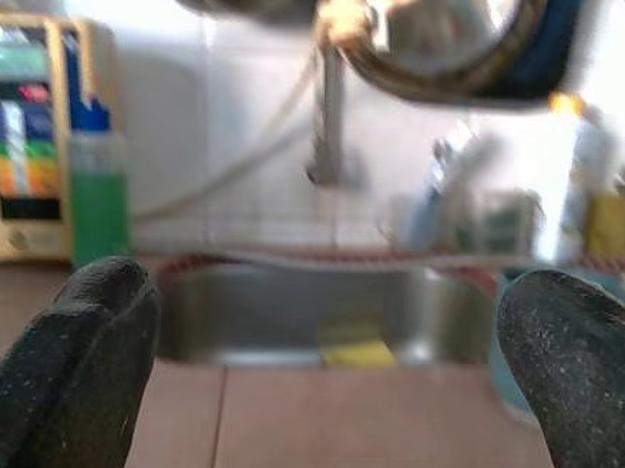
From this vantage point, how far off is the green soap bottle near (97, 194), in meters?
0.563 meters
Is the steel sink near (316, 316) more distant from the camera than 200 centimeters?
No
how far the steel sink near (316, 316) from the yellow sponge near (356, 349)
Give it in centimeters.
7.1 centimeters
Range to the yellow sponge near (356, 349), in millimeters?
802 millimeters
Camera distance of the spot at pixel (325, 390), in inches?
16.7 inches
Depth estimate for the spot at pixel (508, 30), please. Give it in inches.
29.1 inches
